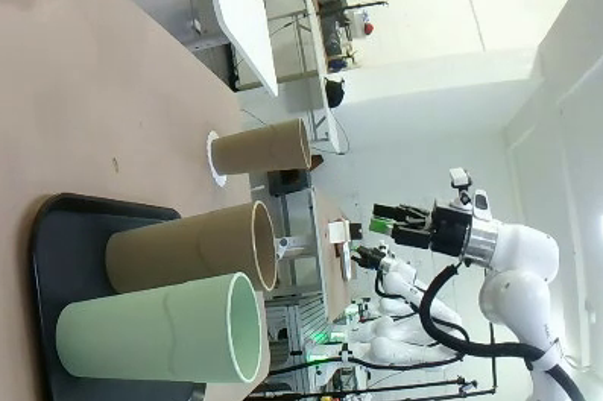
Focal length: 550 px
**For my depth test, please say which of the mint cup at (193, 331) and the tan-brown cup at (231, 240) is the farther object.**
the tan-brown cup

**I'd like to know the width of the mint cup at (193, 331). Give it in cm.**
approx. 6.9 centimetres

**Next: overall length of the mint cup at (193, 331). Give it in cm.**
approx. 16.9 centimetres

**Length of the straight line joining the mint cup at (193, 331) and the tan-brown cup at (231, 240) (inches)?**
approx. 4.7 inches

